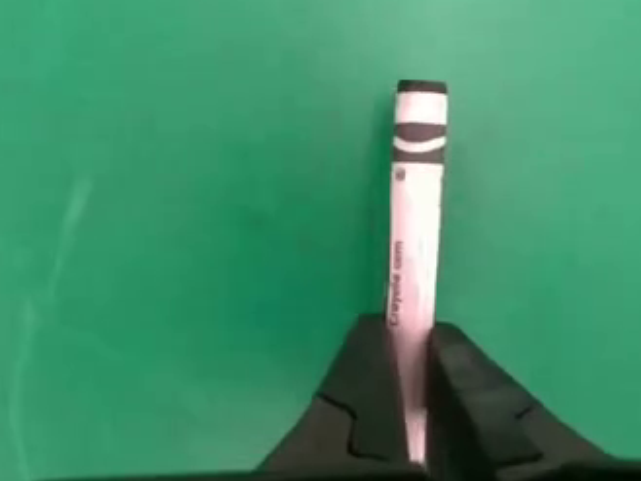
How far does the camera sit from the surface at x=65, y=456 in mm?
It's 133 mm away.

How far does the camera sit from the surface at x=88, y=137 in mm?
It's 127 mm away.

How far does the camera sit from the surface at x=164, y=36 in mm?
It's 127 mm away.

How far does the camera sit from the surface at x=608, y=67 in mm?
It's 134 mm away.

How far does the camera sit from the surface at x=6, y=16 in mm?
It's 125 mm away.

How far does the camera sit from the surface at x=88, y=265 in mm?
It's 129 mm away.

The surface at x=32, y=460 is how far from the camera in mm?
Close to 132 mm.

What's the 3D distance the surface at x=164, y=36 to the surface at x=608, y=67 in mm?
approx 93 mm

